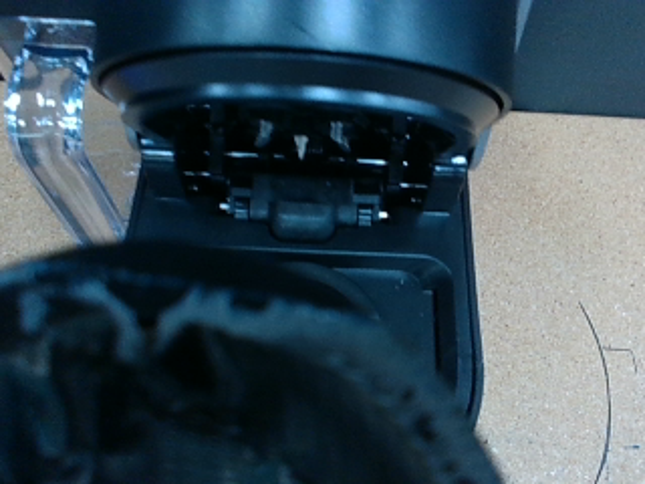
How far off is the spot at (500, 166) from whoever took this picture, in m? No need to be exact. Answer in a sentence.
The distance between the lens and the spot at (500, 166) is 0.55 m.
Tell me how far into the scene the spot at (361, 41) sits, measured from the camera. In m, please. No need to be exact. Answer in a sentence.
The spot at (361, 41) lies at roughly 0.12 m from the camera.
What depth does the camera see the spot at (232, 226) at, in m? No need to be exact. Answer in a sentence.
In camera coordinates, the spot at (232, 226) has a depth of 0.21 m.
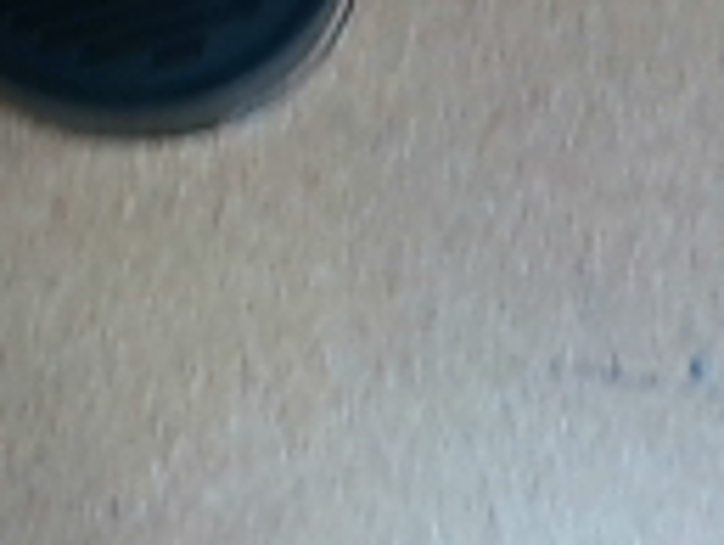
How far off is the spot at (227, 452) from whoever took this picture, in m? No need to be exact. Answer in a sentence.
The distance between the lens and the spot at (227, 452) is 0.43 m.
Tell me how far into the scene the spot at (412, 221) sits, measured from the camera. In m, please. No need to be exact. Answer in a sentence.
The spot at (412, 221) lies at roughly 0.45 m from the camera.
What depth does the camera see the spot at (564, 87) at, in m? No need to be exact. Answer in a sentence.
In camera coordinates, the spot at (564, 87) has a depth of 0.46 m.
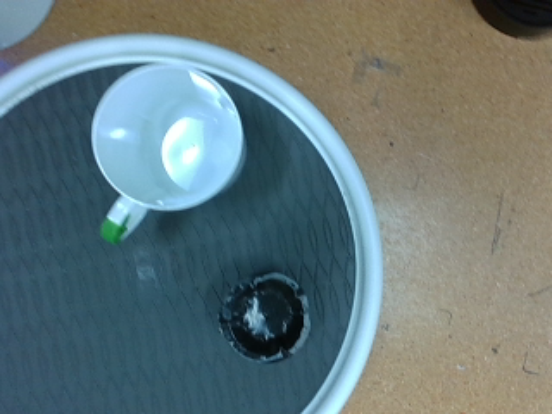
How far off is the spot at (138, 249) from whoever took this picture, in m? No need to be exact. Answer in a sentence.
The distance between the lens and the spot at (138, 249) is 0.34 m.
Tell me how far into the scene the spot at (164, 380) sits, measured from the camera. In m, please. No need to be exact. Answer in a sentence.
The spot at (164, 380) lies at roughly 0.34 m from the camera.
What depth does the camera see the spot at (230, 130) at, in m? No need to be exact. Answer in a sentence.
In camera coordinates, the spot at (230, 130) has a depth of 0.32 m.
